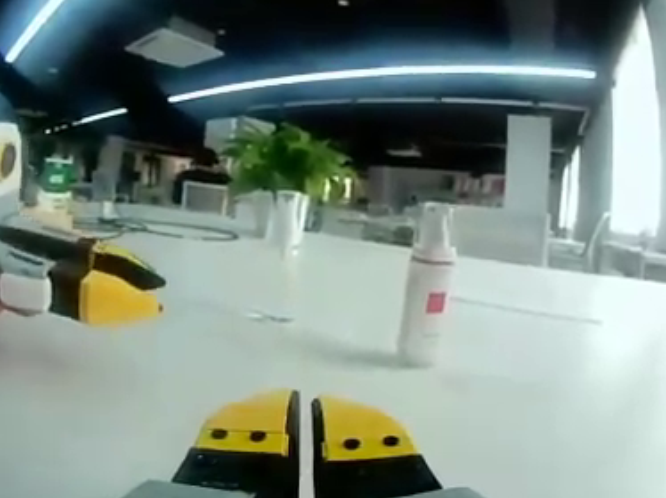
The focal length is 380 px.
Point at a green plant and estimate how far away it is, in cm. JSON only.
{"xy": [282, 159], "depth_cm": 90.8}
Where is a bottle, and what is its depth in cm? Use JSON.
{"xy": [431, 257], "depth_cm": 26.1}
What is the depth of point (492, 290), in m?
0.575
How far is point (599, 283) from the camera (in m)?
0.700
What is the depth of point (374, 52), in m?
3.523
